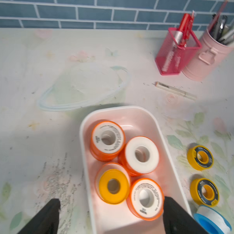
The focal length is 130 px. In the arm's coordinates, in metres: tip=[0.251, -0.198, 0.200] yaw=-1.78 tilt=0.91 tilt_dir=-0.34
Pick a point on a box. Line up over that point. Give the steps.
Box: pixel (120, 109)
Where the gripper would land: (94, 193)
Error right in the picture ≈ 0.045 m
Error up in the picture ≈ 0.154 m
Picture right, in the arm's axes = (cos(yaw), sin(yaw)) = (cos(-1.78), sin(-1.78)) = (-0.208, -0.978)
Picture up, in the arm's axes = (-sin(yaw), cos(yaw)) = (0.978, -0.208)
Move = error right × picture right + error up × picture up = 0.045 × (-0.208, -0.978) + 0.154 × (0.978, -0.208) = (0.141, -0.076) m
Target = tip + move = (0.251, -0.198) + (0.141, -0.076) = (0.392, -0.274) m
Distance to move = √(0.141² + (-0.076)²) = 0.160 m
Already lined up (within 0.02 m)? 0.160 ≥ 0.02, so no
